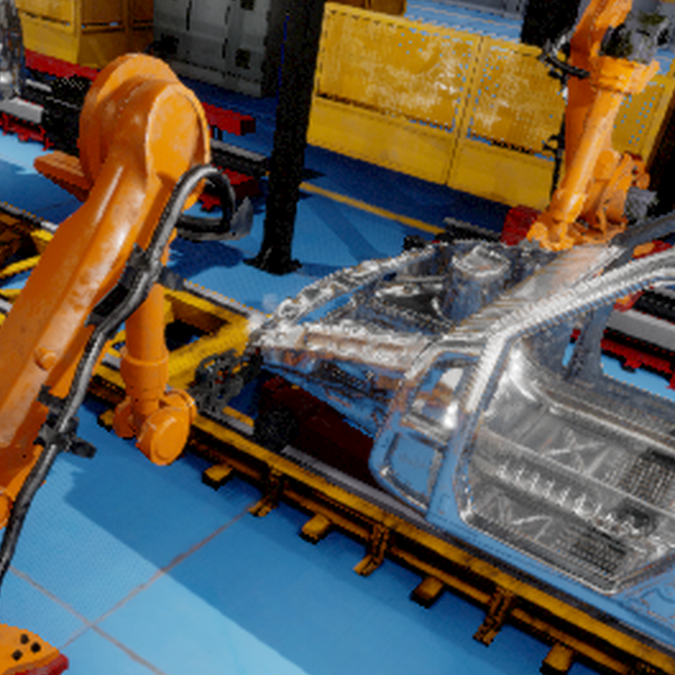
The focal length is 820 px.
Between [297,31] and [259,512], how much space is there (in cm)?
375

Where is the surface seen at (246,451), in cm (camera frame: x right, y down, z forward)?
(-49, 63, 429)

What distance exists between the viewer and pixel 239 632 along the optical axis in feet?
11.1

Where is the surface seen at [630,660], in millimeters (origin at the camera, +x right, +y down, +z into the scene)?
(1295, 1451, 3564)

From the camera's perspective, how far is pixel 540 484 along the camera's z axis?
4.10 metres

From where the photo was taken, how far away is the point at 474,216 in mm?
9271

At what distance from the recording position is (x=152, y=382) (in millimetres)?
3130

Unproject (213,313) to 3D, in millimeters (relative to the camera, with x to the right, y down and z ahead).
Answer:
(-871, -120, 5718)

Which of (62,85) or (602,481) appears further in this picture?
(602,481)

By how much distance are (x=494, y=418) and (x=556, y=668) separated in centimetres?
156

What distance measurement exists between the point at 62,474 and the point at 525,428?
2573mm

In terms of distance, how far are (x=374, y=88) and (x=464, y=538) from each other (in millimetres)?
7737

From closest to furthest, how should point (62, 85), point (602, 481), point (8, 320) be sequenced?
point (8, 320) < point (62, 85) < point (602, 481)

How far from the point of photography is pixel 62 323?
2269mm

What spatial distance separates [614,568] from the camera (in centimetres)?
374

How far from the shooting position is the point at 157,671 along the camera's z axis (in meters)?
3.12

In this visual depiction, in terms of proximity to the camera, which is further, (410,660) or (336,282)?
(336,282)

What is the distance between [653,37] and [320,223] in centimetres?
362

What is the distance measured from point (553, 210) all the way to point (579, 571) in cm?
280

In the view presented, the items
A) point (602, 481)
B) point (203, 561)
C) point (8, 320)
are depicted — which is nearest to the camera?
point (8, 320)

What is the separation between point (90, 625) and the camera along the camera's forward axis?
3.28 metres

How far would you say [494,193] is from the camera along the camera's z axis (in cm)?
986
